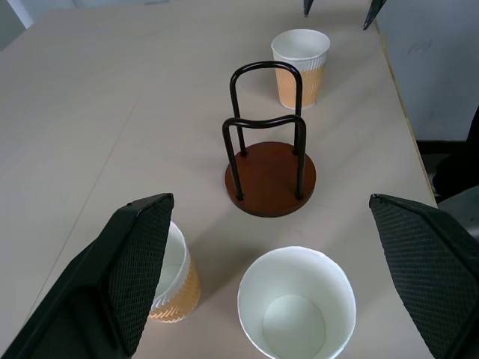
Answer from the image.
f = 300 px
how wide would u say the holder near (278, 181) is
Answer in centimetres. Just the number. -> 7.0
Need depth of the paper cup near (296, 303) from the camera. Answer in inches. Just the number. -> 10.2
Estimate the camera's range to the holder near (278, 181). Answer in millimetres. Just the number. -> 336
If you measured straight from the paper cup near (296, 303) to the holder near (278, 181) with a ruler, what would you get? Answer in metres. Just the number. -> 0.132
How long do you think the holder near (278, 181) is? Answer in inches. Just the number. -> 6.1
